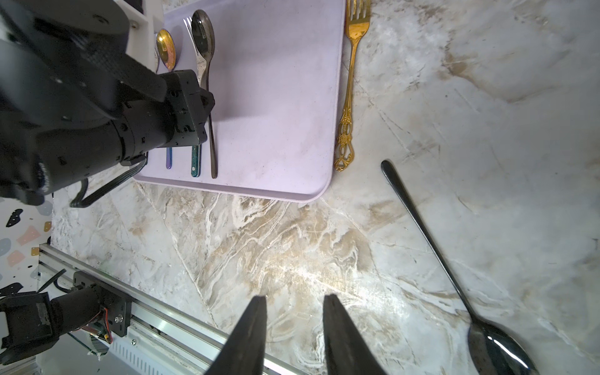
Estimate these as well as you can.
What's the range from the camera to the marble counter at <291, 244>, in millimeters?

It's about 263 millimeters away.

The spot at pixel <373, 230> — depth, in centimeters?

Somewhere near 22.4 centimeters.

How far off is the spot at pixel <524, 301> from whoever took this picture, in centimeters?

About 17.5 centimeters from the camera.

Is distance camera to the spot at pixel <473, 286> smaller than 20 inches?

Yes

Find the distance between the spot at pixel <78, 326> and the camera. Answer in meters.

The depth is 0.382 meters.

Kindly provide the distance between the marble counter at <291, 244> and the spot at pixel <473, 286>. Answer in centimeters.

Somewhere around 18.2 centimeters.

